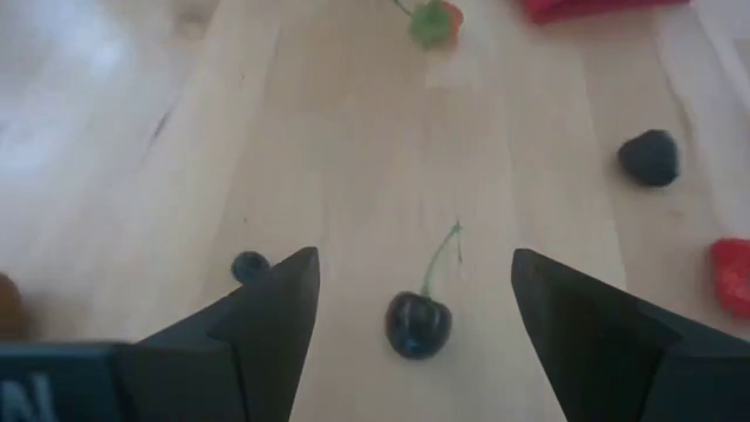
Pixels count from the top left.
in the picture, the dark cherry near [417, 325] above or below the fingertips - below
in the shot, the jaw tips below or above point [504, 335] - above
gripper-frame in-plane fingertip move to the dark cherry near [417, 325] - right: 7 millimetres and down: 38 millimetres
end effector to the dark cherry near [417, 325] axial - 28 millimetres
